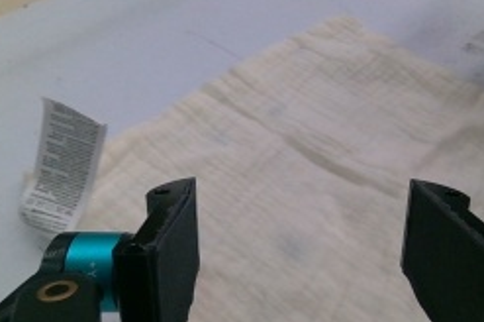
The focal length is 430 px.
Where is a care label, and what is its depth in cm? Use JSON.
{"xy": [59, 165], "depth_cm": 20.8}
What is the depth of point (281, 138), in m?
0.286
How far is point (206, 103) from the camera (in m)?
0.295
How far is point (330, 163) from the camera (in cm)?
27.8
